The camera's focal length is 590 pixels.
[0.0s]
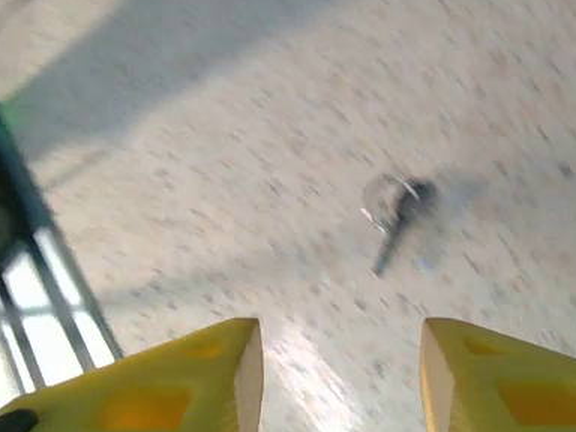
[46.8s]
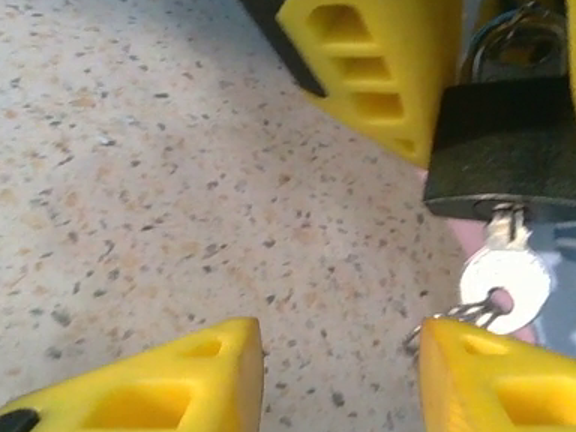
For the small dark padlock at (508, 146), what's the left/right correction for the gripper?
3.2cm right
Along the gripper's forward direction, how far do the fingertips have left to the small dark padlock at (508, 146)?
3.2cm
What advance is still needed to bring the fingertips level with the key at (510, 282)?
1.6cm
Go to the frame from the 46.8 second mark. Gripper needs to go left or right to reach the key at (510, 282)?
right
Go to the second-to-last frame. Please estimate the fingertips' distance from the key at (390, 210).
14.2cm
